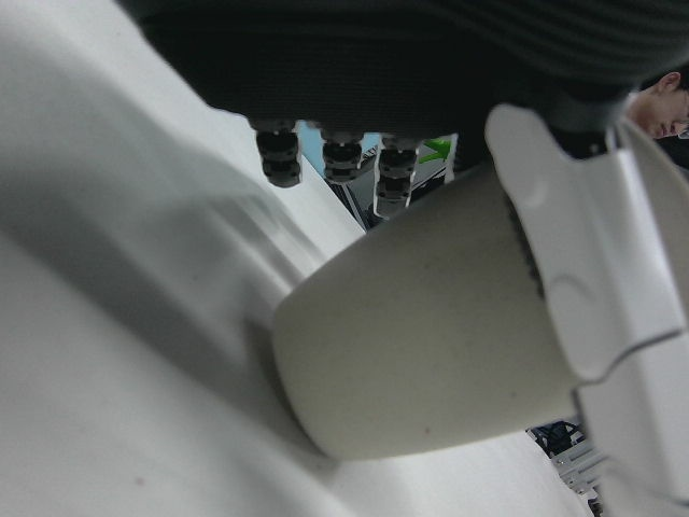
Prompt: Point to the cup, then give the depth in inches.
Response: (x=432, y=345), 4.1 inches

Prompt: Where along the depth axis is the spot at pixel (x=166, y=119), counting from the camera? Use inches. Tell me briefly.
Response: The camera is separated from the spot at pixel (x=166, y=119) by 8.1 inches.

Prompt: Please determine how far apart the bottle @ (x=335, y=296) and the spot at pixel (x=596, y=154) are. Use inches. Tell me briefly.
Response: I can't find the bottle in this picture.

